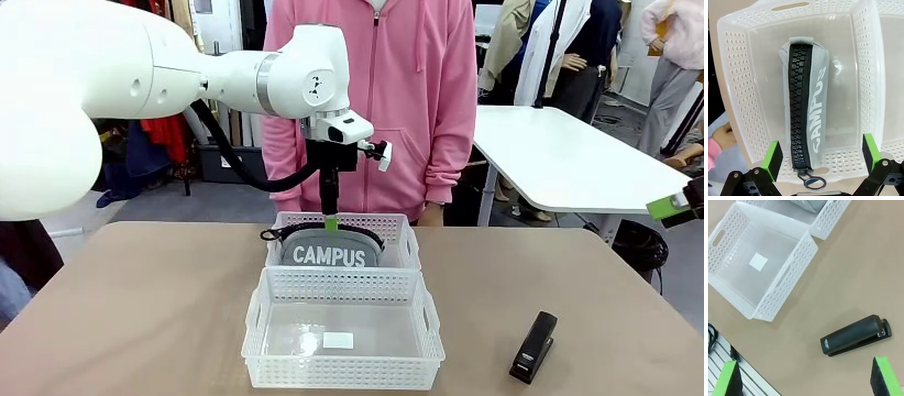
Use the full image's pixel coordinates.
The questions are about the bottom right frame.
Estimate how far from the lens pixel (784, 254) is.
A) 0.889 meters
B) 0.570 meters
B)

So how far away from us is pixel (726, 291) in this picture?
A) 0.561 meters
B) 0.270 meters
A)

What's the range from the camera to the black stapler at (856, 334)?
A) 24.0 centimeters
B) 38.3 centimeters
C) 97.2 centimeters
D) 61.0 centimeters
B)

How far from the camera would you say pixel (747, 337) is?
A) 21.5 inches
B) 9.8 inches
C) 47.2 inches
A)

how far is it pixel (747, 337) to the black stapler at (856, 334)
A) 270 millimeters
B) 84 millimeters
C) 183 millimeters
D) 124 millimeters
A)

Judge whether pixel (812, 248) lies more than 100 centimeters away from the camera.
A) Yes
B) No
B)

